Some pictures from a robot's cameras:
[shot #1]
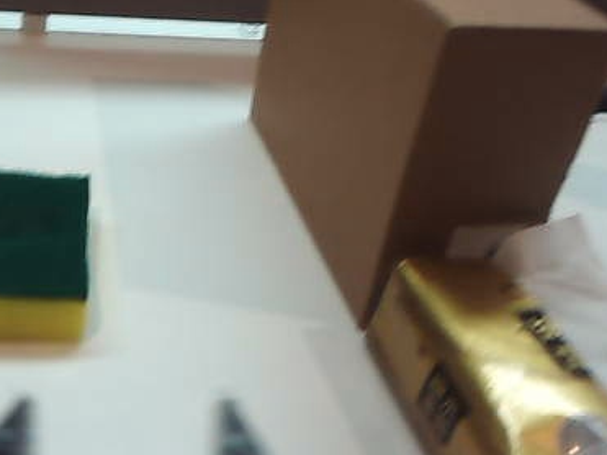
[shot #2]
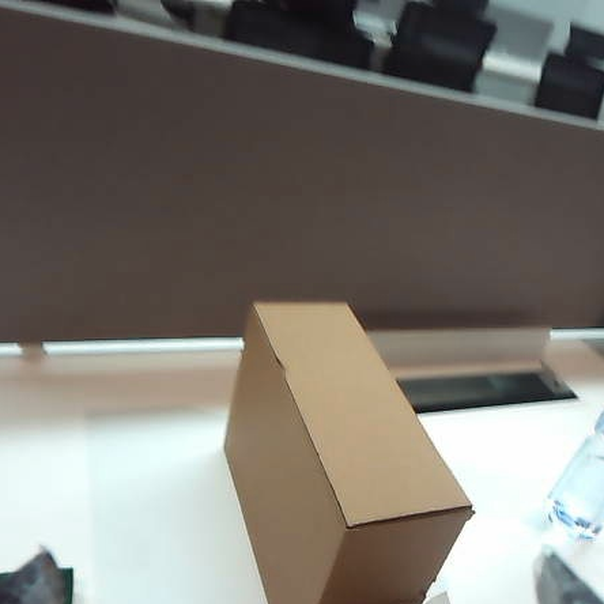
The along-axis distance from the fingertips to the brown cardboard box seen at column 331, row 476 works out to 22.9 cm.
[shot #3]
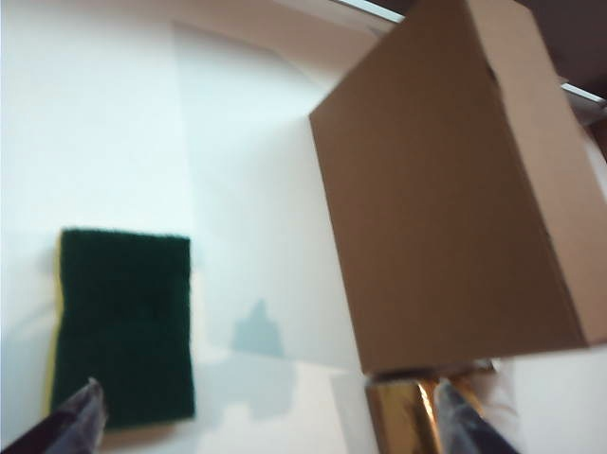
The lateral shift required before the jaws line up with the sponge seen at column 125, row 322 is 9.2 cm to the left.
